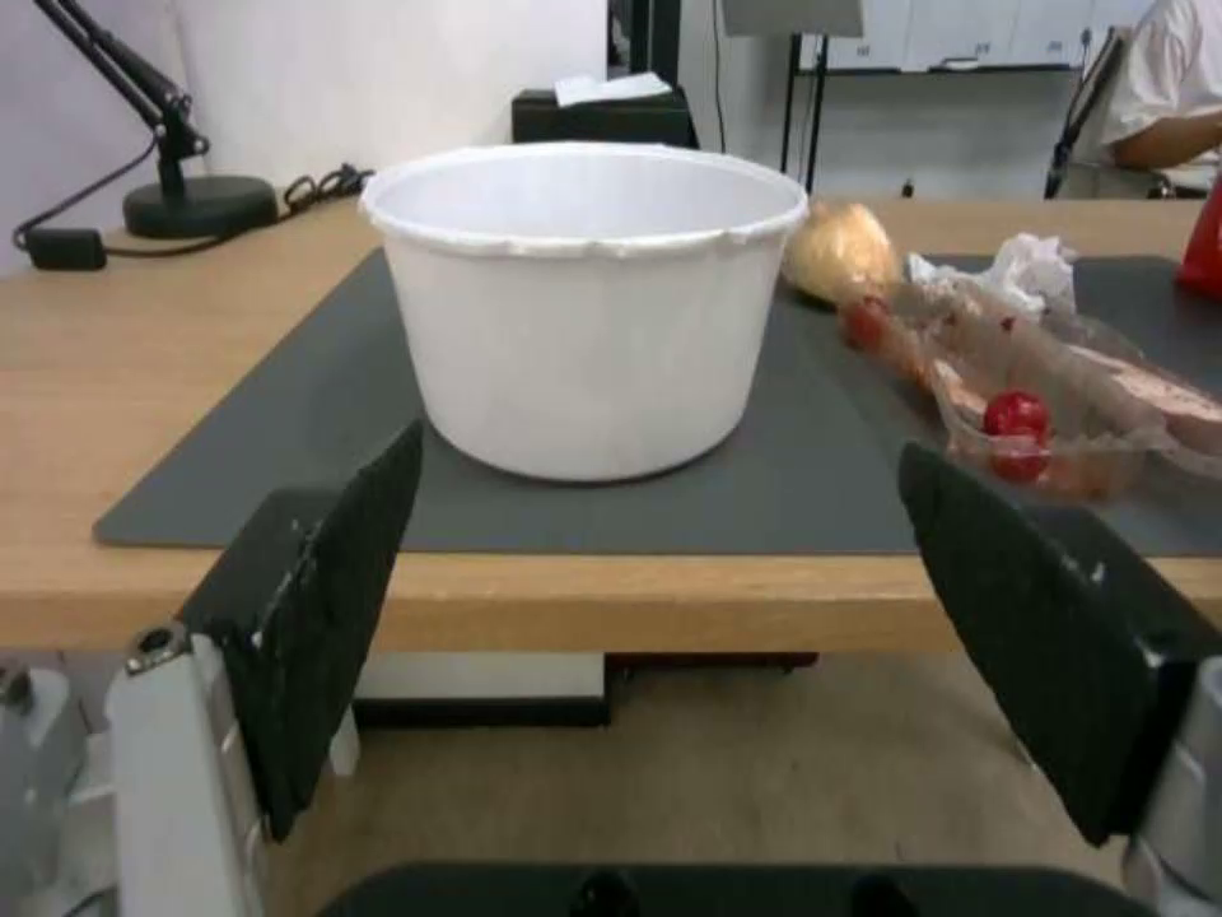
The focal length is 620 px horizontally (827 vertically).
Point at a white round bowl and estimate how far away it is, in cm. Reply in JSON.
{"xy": [583, 284], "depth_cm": 25.3}
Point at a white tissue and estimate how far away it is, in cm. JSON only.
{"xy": [1029, 275], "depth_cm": 47.2}
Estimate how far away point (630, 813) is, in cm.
111.1
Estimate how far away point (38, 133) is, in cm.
76.5
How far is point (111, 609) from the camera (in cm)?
25.4
